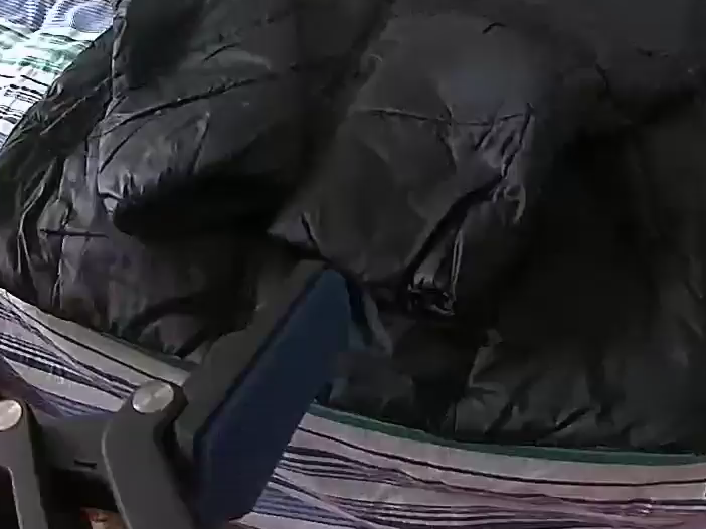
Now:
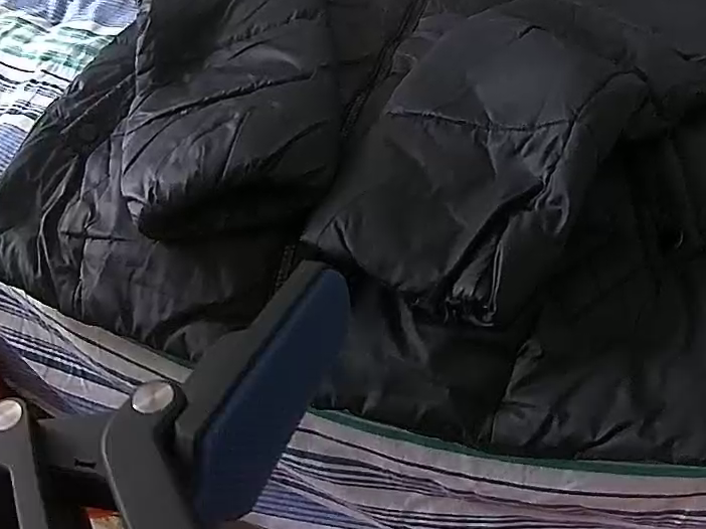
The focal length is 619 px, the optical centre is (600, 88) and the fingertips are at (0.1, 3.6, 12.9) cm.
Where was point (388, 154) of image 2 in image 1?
[353, 150]
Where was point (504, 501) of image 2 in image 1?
[471, 490]
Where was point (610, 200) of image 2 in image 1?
[569, 194]
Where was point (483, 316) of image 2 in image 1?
[444, 304]
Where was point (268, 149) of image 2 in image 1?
[236, 146]
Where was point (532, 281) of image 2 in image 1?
[491, 270]
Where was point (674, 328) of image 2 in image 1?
[632, 317]
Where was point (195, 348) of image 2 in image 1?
[167, 341]
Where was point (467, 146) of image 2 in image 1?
[429, 141]
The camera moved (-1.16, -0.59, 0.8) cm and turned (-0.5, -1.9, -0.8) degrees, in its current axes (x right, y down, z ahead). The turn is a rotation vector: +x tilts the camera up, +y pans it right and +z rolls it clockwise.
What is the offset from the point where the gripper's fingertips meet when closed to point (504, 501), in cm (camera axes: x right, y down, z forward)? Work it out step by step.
Same point in image 1: (471, 490)
Lens distortion: too large to triangulate
Estimated depth ≈ 26.4 cm
Right of the camera ≈ -5.0 cm
Down from the camera ≈ 21.2 cm
Offset = (right, down, depth) - fingertips = (-5.0, 21.2, 26.4) - (0.1, 3.6, 12.9) = (-5.1, 17.6, 13.5) cm
Between the fingers? no
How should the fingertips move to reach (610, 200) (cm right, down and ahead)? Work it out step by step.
Same point in image 1: (569, 194)
Lens distortion: small
Corrected for the turn = (569, 194) rotated by (0.5, 1.9, 0.8) degrees = (588, 188)
Disparity in x = 588 - 610 = -22 px
Pixels from centre = 588 - 600 = -12 px
Depth = (focal length · move right - pixels from centre · move ahead) / disparity = (619 · (-1.16) - (-12) · 0.8) / (-22) = (-718.04 - (-9.6)) / (-22) = -708.44 / (-22) = 32.2 cm
Right of the camera = (x - centre x) · depth / focal length = (610 - 600) · 32.2 / 619 = 0.5 cm
Down from the camera = (y - centre y) · depth / focal length = (200 - 88) · 32.2 / 619 = 5.8 cm
Offset = (right, down, depth) - fingertips = (0.5, 5.8, 32.2) - (0.1, 3.6, 12.9) = (0.4, 2.2, 19.3) cm
Between the fingers? no
